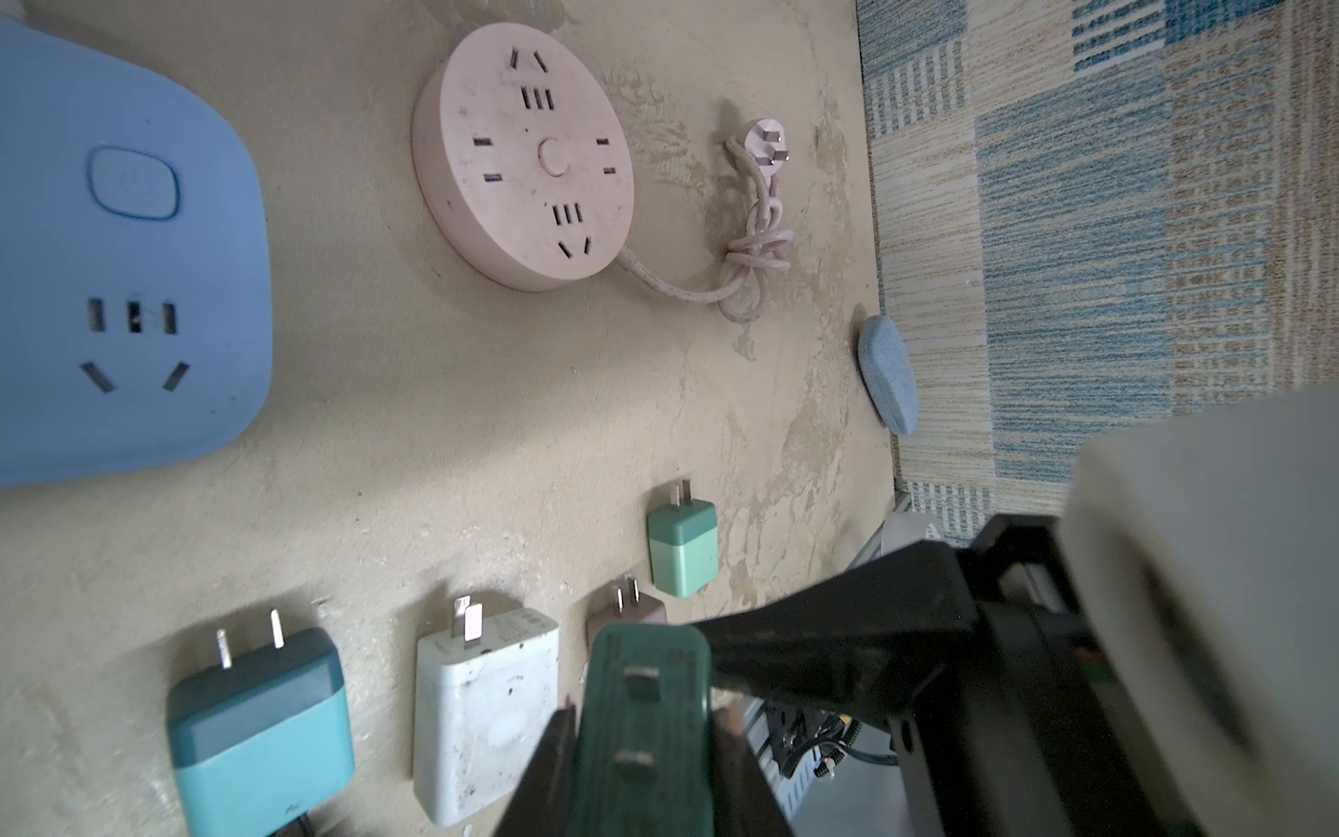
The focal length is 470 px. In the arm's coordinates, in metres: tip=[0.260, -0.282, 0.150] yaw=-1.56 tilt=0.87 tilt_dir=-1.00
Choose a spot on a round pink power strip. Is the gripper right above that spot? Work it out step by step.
Round pink power strip: at (524, 155)
Spot straight below the gripper: (647, 671)
Error right in the picture ≈ 0.038 m (measured in the arm's xy plane; from this camera angle, the point appears left of the landing spot)
Error up in the picture ≈ 0.142 m
Picture right, in the arm's axes = (cos(yaw), sin(yaw)) = (cos(-1.56), sin(-1.56)) = (0.011, -1.000)
Picture up, in the arm's axes = (-sin(yaw), cos(yaw)) = (1.000, 0.011)
Move = error right × picture right + error up × picture up = 0.038 × (0.011, -1.000) + 0.142 × (1.000, 0.011) = (0.142, -0.036) m
New position = tip + move = (0.260, -0.282) + (0.142, -0.036) = (0.402, -0.318) m
Length of the move = √(0.142² + (-0.036)²) = 0.146 m
Lined up (within 0.02 m)? 0.146 ≥ 0.02, so no
